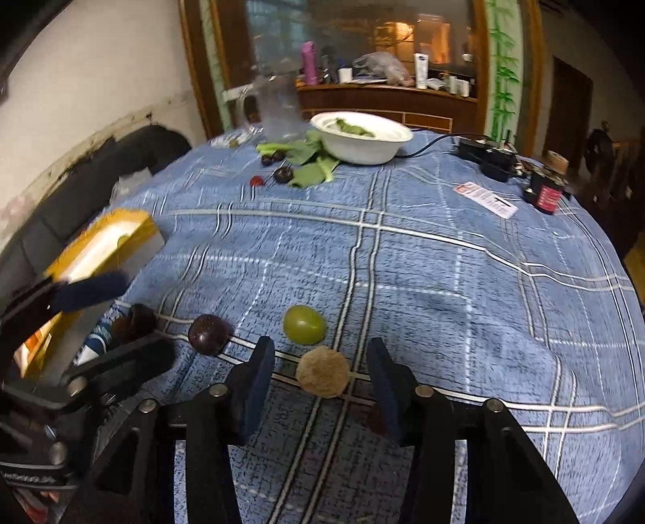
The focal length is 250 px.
How far into the scene is the green grape near (x=303, y=324), counting from the camera? Use cm. No need to be exact.
~14cm.
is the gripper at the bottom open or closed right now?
open
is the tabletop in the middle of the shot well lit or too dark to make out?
well lit
Please report the distance between the lens and the point near (x=133, y=152). Use cm. No need to be exact.
~84cm.
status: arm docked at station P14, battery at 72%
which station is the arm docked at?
the arm is docked at station P14.
In terms of distance to the camera, which is greater: the point at (x=370, y=102) or the plum near (x=206, y=333)?
The point at (x=370, y=102).
Using depth, how far is the green grape near (x=303, y=324) from the tan round fruit near (x=322, y=373)? Use cm. No need to be exact.
~3cm.
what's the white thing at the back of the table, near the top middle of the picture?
a white bowl
